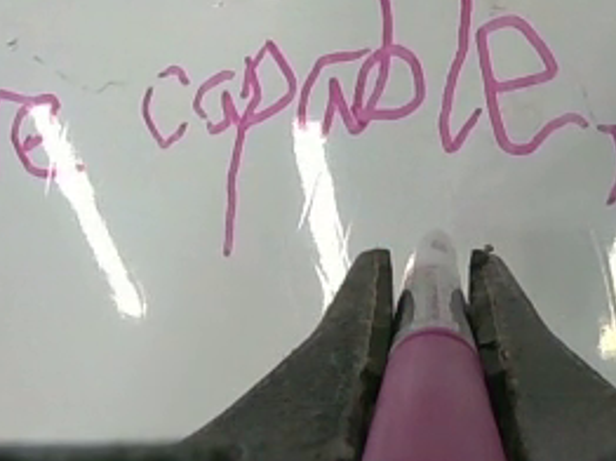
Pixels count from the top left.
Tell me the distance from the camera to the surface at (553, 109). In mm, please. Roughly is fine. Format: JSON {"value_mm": 219}
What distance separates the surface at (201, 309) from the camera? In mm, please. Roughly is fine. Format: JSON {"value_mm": 280}
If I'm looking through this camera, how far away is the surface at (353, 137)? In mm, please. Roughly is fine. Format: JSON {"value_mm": 245}
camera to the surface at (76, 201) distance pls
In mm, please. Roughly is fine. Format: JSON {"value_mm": 290}
